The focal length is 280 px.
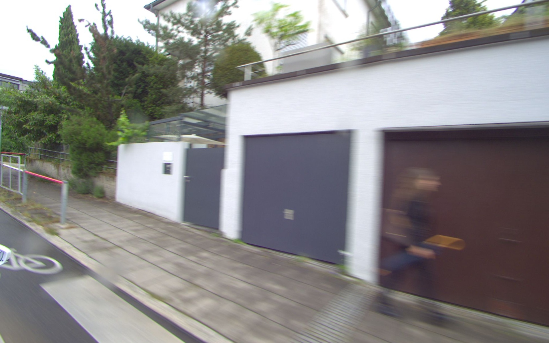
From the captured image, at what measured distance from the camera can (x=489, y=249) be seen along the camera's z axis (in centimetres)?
347

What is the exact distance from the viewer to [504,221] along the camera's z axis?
3.38m

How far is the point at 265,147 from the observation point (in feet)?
17.4

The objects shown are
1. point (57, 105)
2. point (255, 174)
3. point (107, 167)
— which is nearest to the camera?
point (255, 174)

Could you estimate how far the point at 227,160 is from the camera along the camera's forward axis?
5.75m

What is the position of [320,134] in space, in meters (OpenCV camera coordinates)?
(0.75, -0.71, 4.66)

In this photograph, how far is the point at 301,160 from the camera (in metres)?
4.83

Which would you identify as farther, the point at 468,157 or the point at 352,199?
the point at 352,199

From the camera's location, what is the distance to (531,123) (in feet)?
10.5

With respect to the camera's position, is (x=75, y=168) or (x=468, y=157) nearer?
(x=468, y=157)

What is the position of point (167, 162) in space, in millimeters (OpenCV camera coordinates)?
(-2644, -399, 6899)

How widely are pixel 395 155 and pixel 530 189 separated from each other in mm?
1528

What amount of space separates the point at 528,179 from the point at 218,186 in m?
4.95

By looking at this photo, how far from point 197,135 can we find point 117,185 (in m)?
2.73

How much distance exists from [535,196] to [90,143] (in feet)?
32.2

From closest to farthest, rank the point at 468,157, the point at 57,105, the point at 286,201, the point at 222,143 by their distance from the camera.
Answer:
the point at 468,157 → the point at 286,201 → the point at 222,143 → the point at 57,105

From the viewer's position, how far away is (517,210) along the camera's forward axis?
11.0 feet

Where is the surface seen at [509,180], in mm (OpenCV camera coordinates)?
(2820, 15, 3403)

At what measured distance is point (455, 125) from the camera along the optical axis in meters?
3.57

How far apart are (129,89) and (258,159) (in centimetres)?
779

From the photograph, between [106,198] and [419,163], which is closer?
[419,163]

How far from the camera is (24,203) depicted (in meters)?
6.89

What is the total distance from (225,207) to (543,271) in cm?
483
